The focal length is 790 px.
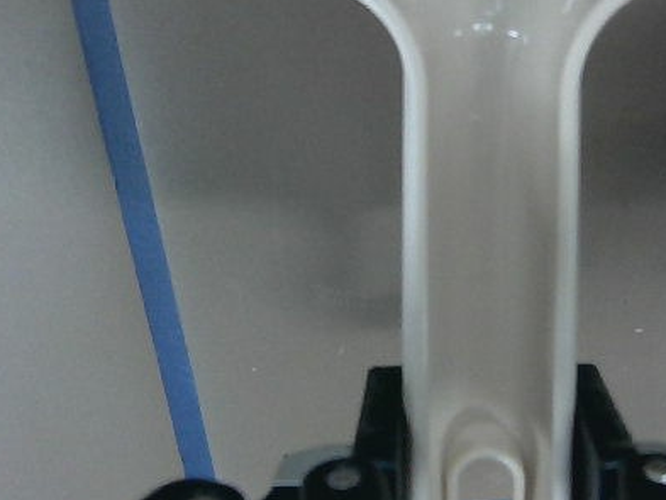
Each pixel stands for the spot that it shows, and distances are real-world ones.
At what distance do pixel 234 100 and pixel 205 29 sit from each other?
0.064 feet

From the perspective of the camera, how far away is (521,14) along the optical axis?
0.149 m

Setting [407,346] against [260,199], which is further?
[260,199]

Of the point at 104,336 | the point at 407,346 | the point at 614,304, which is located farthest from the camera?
the point at 104,336

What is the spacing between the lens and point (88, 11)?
21.1 centimetres

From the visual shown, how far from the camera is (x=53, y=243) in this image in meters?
0.239

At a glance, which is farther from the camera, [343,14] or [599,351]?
[599,351]

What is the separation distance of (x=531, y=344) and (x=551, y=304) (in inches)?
0.40

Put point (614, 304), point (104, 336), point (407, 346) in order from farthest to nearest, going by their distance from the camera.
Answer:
point (104, 336) → point (614, 304) → point (407, 346)

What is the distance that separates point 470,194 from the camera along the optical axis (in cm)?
15.7

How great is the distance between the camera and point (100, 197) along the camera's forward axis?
9.11 inches

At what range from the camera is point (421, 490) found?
0.147 meters

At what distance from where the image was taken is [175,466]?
26.5cm

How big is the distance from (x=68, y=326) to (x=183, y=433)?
48 millimetres

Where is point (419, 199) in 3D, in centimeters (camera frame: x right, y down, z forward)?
(1.6, -1.0, 14.9)

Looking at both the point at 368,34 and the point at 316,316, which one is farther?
the point at 316,316

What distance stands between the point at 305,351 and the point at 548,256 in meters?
0.109

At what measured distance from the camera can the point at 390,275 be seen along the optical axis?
0.230 m

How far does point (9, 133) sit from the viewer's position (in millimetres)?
227

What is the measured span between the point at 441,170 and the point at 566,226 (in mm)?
27

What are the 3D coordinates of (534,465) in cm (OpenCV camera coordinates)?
(3.9, 4.2, 15.2)

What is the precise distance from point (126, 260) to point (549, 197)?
0.135 m

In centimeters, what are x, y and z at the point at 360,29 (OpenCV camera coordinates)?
(0.7, -5.7, 20.4)
